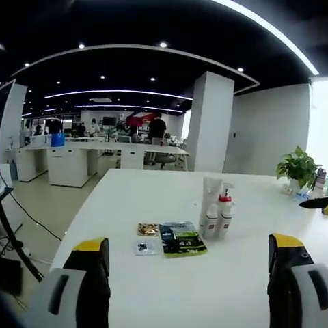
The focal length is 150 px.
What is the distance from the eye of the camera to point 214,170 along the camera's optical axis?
2.945 m

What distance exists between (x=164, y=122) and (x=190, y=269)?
414.2 centimetres

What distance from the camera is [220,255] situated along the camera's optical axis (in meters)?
0.308

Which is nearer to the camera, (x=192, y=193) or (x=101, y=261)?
(x=101, y=261)

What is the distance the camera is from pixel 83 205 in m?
0.509

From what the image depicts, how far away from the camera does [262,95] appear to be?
2509 mm

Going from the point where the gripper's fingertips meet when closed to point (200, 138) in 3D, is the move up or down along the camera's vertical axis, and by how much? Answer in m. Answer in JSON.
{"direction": "up", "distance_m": 0.572}

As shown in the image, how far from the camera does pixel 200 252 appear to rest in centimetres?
32.2

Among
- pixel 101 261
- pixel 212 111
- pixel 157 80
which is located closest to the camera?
pixel 101 261

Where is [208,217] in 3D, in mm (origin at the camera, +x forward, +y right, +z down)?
(364, 118, 146)

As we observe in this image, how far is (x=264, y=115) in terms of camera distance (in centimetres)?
246.8

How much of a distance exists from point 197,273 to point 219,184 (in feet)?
0.809

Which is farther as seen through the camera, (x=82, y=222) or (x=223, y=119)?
(x=223, y=119)

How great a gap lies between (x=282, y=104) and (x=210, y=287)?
3.226m

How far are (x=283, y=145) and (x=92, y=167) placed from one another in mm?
4017

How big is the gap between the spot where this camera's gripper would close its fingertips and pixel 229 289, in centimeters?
24.6

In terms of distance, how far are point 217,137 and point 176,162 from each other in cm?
144.7

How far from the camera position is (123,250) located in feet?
1.045

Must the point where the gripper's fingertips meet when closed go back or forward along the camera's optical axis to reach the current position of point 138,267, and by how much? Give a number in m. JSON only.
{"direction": "forward", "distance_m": 0.148}

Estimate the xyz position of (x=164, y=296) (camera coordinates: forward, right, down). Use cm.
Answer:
(19.3, -1.3, 25.4)

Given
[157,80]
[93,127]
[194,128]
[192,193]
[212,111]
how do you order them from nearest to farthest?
[192,193]
[212,111]
[194,128]
[157,80]
[93,127]

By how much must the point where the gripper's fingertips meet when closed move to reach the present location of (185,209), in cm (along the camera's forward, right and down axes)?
(44.9, 7.2, 12.9)

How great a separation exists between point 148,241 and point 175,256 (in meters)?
0.092

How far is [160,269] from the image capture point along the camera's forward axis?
0.873 ft

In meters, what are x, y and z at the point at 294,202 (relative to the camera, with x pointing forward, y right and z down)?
(0.626, 0.842, 0.239)

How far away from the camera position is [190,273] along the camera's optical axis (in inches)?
9.99

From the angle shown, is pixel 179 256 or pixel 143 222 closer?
pixel 179 256
